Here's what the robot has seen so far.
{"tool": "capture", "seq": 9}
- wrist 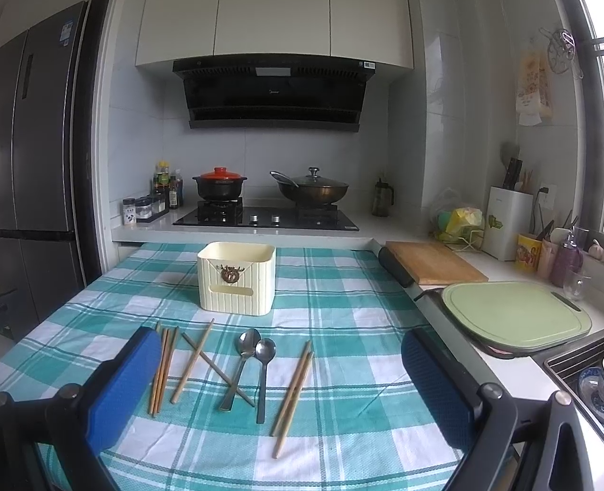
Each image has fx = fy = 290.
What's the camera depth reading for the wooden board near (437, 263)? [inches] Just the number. 29.8
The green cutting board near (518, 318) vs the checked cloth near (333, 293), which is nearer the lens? green cutting board
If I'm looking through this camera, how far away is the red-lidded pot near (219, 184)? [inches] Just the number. 47.9
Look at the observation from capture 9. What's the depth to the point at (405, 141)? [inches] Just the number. 49.9
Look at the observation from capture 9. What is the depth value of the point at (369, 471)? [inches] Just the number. 10.4
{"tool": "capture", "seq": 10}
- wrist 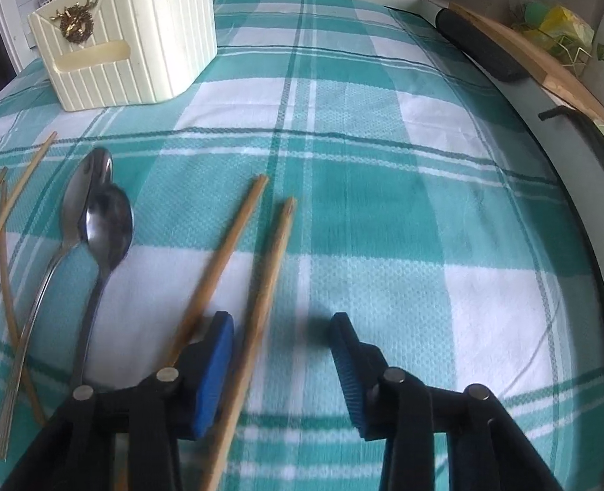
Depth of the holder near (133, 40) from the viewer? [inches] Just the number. 6.0
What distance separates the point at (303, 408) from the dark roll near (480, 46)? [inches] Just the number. 17.7
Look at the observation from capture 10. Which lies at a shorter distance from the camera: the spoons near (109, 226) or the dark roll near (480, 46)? spoons
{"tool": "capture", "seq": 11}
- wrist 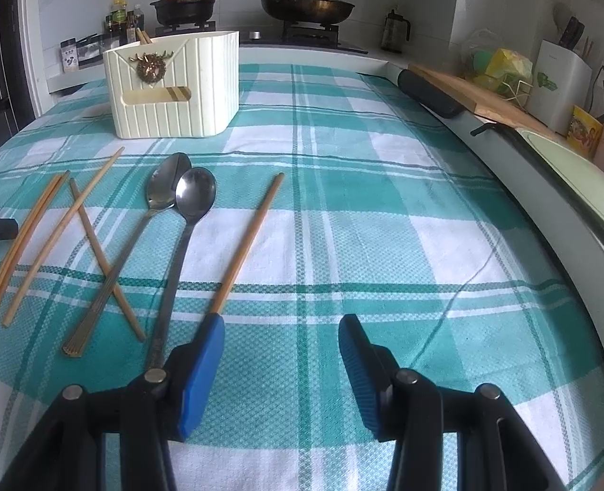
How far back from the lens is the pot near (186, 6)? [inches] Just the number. 25.9
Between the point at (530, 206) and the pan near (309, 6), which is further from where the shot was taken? pan near (309, 6)
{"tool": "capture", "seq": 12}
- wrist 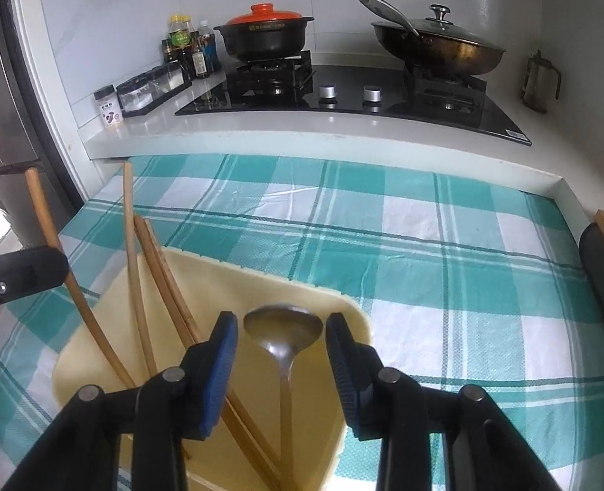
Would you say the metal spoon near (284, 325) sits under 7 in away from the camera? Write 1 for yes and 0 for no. 1
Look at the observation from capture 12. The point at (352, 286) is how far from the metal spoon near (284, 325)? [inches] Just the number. 7.3
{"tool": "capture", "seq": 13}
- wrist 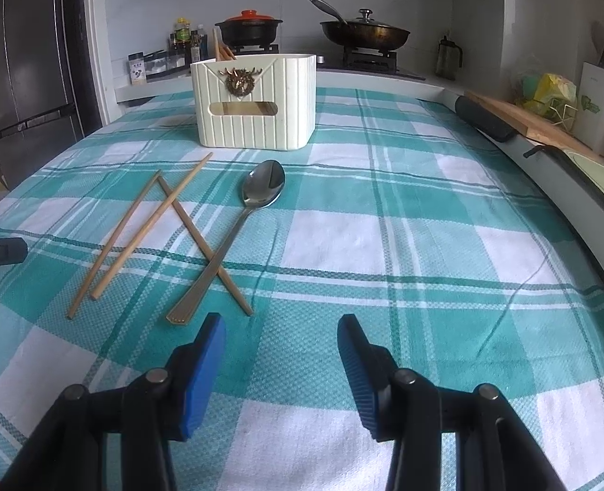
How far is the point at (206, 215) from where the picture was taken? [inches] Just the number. 10.2
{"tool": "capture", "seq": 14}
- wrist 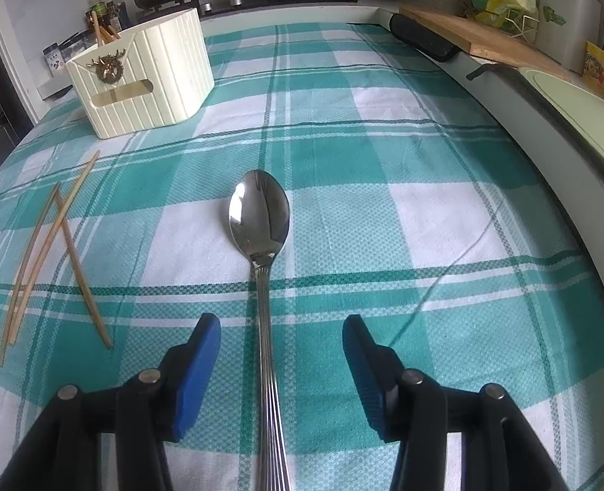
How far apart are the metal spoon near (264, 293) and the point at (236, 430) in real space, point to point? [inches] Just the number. 3.1
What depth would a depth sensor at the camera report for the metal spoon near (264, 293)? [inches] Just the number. 6.6
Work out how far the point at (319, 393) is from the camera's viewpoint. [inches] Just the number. 5.2
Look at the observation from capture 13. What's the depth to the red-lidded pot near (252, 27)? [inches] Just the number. 31.6
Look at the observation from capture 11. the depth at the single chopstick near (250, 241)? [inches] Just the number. 8.1
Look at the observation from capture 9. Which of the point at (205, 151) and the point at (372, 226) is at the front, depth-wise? point at (372, 226)
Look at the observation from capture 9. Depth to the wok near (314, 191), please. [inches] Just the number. 47.0
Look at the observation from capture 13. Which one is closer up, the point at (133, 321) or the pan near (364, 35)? point at (133, 321)
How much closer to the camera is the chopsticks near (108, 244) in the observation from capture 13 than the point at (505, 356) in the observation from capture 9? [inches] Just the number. 6.1
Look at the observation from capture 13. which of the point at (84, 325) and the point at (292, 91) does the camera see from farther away point at (292, 91)
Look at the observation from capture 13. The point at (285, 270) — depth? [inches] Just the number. 8.1
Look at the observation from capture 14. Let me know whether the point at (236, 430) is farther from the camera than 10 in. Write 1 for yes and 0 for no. 0
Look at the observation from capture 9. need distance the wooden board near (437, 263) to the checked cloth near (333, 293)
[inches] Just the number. 12.2
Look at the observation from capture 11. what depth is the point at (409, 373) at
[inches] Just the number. 3.0
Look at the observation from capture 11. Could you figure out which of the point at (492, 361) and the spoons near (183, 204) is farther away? spoons near (183, 204)
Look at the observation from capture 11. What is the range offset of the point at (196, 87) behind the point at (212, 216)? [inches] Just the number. 2.2
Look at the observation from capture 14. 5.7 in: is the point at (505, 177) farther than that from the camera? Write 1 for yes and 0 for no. 1
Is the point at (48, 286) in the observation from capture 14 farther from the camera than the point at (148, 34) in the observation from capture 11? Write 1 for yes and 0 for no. 0
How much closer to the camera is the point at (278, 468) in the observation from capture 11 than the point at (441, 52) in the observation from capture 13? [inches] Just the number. 32.9
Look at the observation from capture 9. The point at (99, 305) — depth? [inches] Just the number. 22.4
